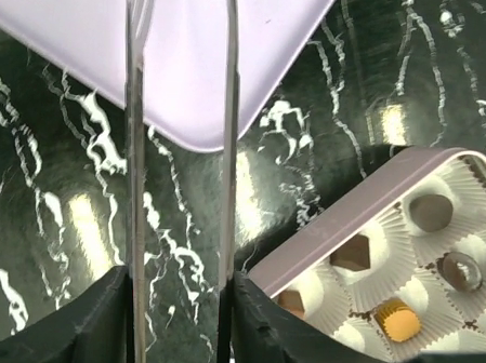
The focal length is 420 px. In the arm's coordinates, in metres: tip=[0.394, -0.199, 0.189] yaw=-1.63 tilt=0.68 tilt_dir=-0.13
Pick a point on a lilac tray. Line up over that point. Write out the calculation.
Lilac tray: at (62, 7)
Where the gripper would land: (169, 206)
Offset right in the picture ~ -0.073 m
Offset up in the picture ~ 0.139 m
Picture right, in the arm's axes = (cos(yaw), sin(yaw)) = (cos(-1.63), sin(-1.63)) = (-0.059, -0.998)
Picture up, in the arm's axes = (-sin(yaw), cos(yaw)) = (0.998, -0.059)
Move = offset right * picture right + offset up * picture up = -0.073 * (-0.059, -0.998) + 0.139 * (0.998, -0.059) = (0.143, 0.065) m
Target = tip + move = (0.394, -0.199) + (0.143, 0.065) = (0.537, -0.134) m
Length of the move = sqrt(0.143**2 + 0.065**2) = 0.157 m
Lined up before moving (within 0.02 m)? 0.157 >= 0.02, so no
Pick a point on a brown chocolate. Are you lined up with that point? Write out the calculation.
Brown chocolate: at (430, 210)
Where the gripper would land: (169, 206)
Offset right in the picture ~ 0.192 m
Offset up in the picture ~ 0.001 m
Picture right, in the arm's axes = (cos(yaw), sin(yaw)) = (cos(-1.63), sin(-1.63)) = (-0.059, -0.998)
Picture up, in the arm's axes = (-sin(yaw), cos(yaw)) = (0.998, -0.059)
Move = offset right * picture right + offset up * picture up = 0.192 * (-0.059, -0.998) + 0.001 * (0.998, -0.059) = (-0.010, -0.192) m
Target = tip + move = (0.394, -0.199) + (-0.010, -0.192) = (0.384, -0.391) m
Length of the move = sqrt((-0.010)**2 + (-0.192)**2) = 0.192 m
Lined up (within 0.02 m)? 0.192 >= 0.02, so no
